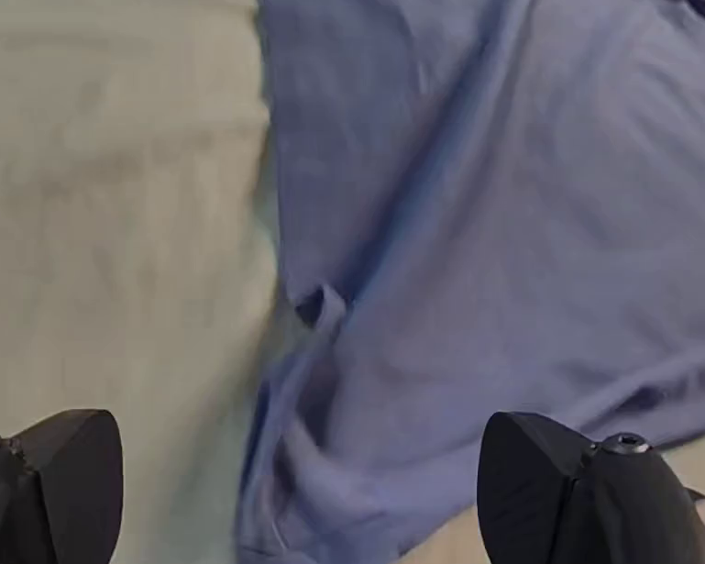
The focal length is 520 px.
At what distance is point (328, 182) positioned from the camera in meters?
0.23

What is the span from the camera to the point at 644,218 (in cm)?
26.0

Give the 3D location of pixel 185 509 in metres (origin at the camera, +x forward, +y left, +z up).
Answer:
(0.161, 0.053, -0.078)

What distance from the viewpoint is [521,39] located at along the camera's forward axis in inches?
13.02

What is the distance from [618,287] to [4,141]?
0.31m

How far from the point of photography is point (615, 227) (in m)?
0.25

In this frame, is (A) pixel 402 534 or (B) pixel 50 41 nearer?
(A) pixel 402 534

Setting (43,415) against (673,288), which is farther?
(673,288)

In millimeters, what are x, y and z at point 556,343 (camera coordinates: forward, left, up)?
(211, -86, -28)

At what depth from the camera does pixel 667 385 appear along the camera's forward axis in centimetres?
20.9

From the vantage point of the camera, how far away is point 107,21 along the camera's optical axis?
269 mm

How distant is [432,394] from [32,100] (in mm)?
242

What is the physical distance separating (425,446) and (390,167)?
0.13 m

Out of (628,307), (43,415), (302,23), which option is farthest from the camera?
(302,23)

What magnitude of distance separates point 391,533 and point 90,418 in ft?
0.36

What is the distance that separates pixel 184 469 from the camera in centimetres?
16.7

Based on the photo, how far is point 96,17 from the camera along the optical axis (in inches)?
10.66

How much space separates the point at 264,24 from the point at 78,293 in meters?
0.20

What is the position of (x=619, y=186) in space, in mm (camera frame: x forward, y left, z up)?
(269, -152, 48)

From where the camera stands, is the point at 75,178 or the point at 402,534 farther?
the point at 75,178

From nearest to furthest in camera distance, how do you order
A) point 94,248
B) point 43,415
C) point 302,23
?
point 43,415
point 94,248
point 302,23

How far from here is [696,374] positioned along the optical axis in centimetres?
21.4

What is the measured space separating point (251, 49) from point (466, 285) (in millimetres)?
181
